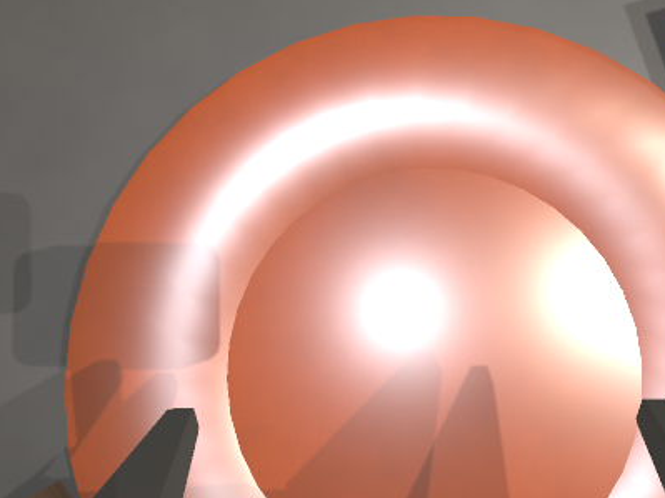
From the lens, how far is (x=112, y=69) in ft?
0.77

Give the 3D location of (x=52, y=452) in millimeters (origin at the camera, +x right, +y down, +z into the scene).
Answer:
(-103, 75, 225)

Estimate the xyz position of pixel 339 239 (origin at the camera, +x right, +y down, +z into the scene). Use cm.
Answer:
(0.3, -0.4, 21.6)

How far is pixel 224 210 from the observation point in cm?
21.5

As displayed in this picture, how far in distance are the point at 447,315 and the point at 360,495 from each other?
70 millimetres

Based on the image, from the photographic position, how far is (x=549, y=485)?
20.2 centimetres

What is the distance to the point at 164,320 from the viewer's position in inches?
8.43

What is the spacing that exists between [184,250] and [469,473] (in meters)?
0.13

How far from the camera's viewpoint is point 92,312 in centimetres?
21.4

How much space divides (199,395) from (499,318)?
111mm

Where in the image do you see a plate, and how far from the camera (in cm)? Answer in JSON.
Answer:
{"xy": [439, 337], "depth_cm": 21.0}

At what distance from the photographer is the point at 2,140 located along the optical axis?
0.24 meters

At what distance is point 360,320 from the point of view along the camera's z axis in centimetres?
21.3

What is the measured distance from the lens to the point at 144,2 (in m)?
0.24
